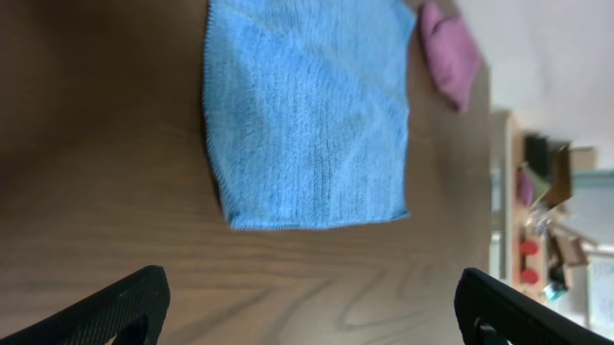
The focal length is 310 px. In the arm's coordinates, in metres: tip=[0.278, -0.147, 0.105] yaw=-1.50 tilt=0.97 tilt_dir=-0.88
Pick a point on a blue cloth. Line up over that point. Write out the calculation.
Blue cloth: pixel (305, 104)
Where the gripper would land: (142, 239)
Offset right in the picture ~ 0.136 m
Offset up in the picture ~ 0.104 m
Picture right, in the arm's axes = (cos(yaw), sin(yaw)) = (cos(-1.50), sin(-1.50)) = (0.071, -0.997)
Picture up, in the arm's axes = (-sin(yaw), cos(yaw)) = (0.997, 0.071)
Move = offset right * picture right + offset up * picture up = 0.136 * (0.071, -0.997) + 0.104 * (0.997, 0.071) = (0.113, -0.128) m
New position = tip + move = (0.278, -0.147) + (0.113, -0.128) = (0.391, -0.275) m
Distance to move = sqrt(0.113**2 + (-0.128)**2) = 0.171 m
Lined up before the move (within 0.02 m)? 0.171 >= 0.02, so no
